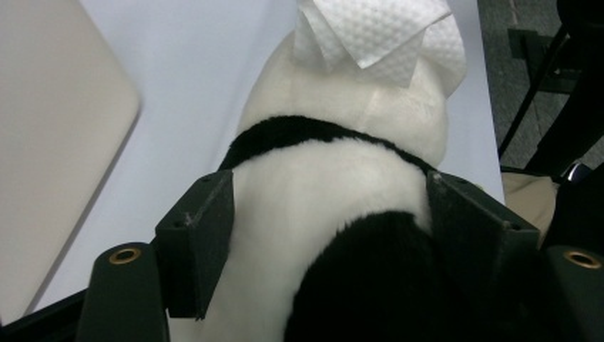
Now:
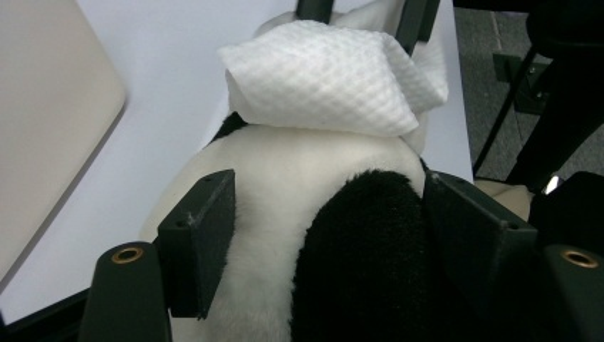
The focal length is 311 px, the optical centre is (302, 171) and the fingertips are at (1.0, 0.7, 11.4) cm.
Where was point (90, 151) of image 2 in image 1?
[108, 162]
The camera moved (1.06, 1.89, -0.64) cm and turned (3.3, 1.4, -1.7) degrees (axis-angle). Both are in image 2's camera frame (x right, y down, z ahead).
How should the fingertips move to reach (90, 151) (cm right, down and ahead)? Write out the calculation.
Same point in image 1: (108, 162)
Lens distortion: small
Without the rotation = (108, 162) rotated by (-3.3, -1.4, 1.7) degrees = (97, 174)
Disparity in y = 174 - 151 = 23 px
Pixels from centre = 174 - 171 = 3 px
Depth = (focal length * move down - pixels from centre * move ahead) / disparity = (311 * 1.89 - 3 * (-0.64)) / 23 = (587.79 - (-1.92)) / 23 = 589.71 / 23 = 25.6 cm
Right of the camera ~ -17.6 cm
Down from the camera ~ -1.6 cm
Offset = (right, down, depth) - fingertips = (-17.6, -1.6, 25.6) - (1.0, 0.7, 11.4) = (-18.6, -2.3, 14.2) cm
Between the fingers? no
